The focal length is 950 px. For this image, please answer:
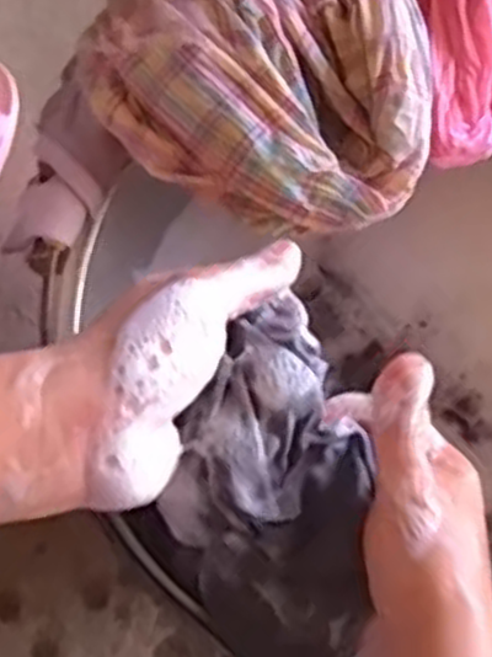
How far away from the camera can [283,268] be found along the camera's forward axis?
38.0cm

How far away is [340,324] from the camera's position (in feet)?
1.886

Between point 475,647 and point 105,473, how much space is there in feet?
0.478

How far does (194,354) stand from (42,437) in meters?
0.059

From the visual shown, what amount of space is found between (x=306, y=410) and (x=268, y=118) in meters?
0.123

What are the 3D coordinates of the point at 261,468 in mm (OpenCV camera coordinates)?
(6, 52, 366)

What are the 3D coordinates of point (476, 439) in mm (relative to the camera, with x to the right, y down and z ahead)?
(134, 64, 565)

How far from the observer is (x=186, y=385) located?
1.106 ft

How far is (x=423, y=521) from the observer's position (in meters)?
0.365

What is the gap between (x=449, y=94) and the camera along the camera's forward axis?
0.445 metres

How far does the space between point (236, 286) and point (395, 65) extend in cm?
12.5

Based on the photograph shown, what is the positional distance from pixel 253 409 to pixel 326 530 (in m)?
0.073

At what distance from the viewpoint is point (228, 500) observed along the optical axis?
373mm

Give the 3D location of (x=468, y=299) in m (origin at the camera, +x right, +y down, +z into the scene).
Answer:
(0.132, -0.018, 0.568)

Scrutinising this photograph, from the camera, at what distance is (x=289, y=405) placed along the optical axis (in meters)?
0.359

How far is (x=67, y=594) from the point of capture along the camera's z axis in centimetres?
70.5

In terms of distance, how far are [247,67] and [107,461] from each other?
174 mm

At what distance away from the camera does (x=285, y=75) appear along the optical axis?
0.397 meters
